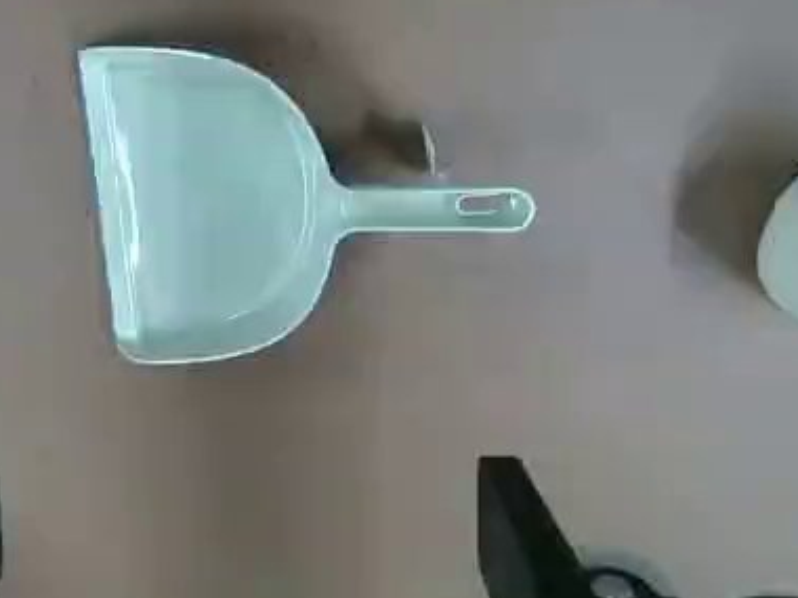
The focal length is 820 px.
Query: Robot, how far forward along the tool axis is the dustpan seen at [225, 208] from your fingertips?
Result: 0.439 m
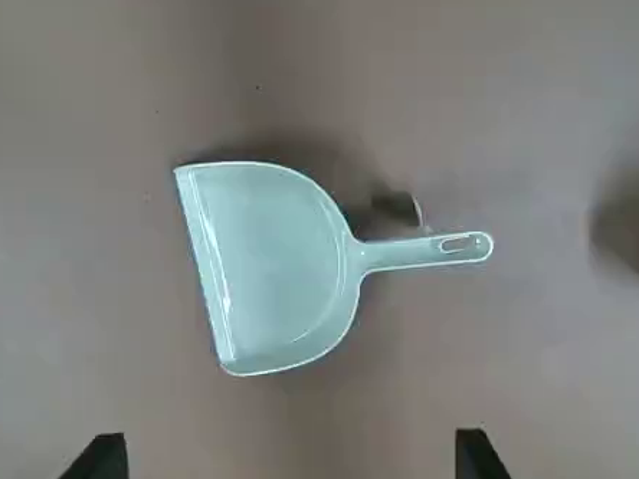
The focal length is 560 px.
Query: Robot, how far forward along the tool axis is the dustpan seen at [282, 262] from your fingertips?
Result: 0.442 m
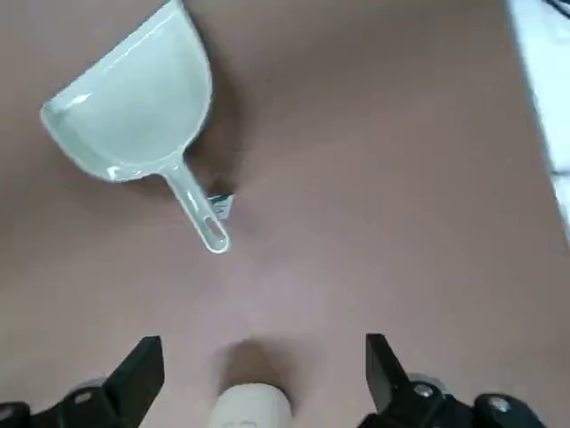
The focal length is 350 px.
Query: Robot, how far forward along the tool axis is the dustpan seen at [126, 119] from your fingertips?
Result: 0.330 m
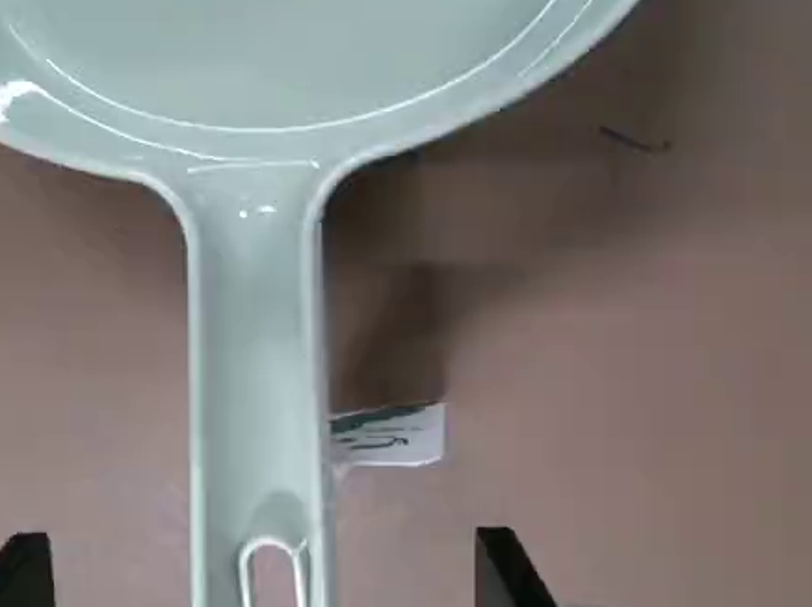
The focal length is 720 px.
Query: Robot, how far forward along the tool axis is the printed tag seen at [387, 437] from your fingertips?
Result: 0.072 m
